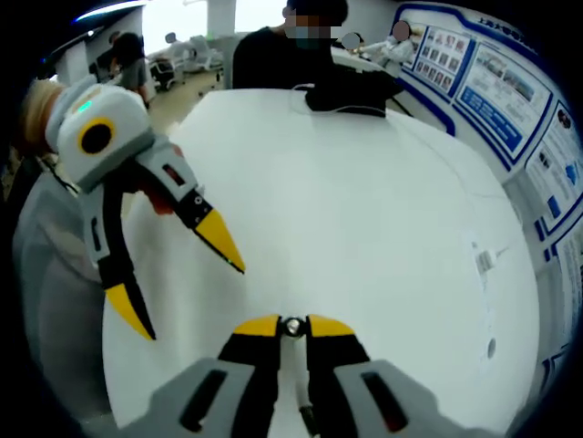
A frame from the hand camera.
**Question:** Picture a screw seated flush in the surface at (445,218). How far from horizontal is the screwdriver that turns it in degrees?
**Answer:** 90 deg

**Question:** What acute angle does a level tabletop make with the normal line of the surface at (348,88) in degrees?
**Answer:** 12 deg

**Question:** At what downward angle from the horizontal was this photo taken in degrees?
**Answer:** 57 deg

